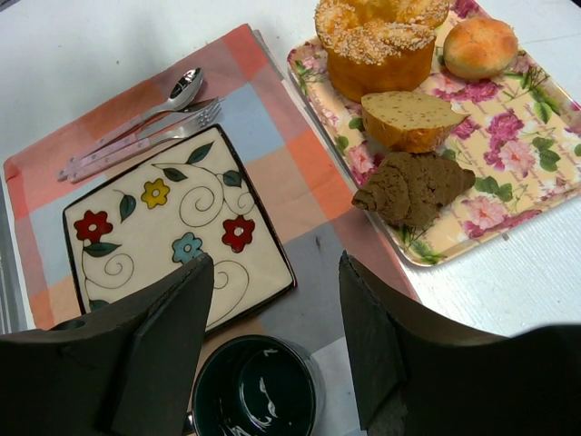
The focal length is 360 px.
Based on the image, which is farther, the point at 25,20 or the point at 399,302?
the point at 25,20

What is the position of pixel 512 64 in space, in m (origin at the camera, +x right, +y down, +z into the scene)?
(0.230, -0.166, 0.365)

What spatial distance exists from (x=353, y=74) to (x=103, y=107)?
323mm

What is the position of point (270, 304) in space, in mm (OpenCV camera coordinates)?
(-20, 77, 336)

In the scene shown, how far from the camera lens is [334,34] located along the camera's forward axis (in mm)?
331

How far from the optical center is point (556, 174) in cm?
32.5

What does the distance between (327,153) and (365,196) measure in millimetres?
106

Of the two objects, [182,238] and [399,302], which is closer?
[399,302]

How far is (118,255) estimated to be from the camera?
1.258 feet

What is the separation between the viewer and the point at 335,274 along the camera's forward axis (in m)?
0.336

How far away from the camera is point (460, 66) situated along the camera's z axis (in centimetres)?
35.6

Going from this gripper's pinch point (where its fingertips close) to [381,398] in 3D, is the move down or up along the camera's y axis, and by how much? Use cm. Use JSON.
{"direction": "down", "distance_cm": 2.3}

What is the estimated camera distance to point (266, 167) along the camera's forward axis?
387 mm

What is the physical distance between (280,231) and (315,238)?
0.118 ft

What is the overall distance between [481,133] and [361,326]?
1.058ft

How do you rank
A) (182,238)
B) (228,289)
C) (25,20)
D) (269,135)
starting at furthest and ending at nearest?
(25,20)
(269,135)
(182,238)
(228,289)

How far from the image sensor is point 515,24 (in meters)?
0.386

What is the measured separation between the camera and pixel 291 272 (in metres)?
0.331

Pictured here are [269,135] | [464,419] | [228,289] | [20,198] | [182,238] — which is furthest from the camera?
[20,198]

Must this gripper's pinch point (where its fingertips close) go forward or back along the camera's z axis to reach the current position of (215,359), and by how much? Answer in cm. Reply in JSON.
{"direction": "forward", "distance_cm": 10.9}

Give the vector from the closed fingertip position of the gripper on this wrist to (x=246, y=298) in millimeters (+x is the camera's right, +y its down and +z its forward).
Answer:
(-35, 54, 185)

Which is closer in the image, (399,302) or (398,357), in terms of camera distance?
(398,357)

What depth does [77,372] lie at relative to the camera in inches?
2.16

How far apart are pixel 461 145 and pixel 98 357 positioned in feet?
1.207

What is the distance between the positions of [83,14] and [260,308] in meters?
0.544

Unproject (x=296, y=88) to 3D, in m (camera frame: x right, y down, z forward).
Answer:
(0.006, -0.157, 0.414)

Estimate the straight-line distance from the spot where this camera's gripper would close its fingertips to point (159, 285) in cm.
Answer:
5.5
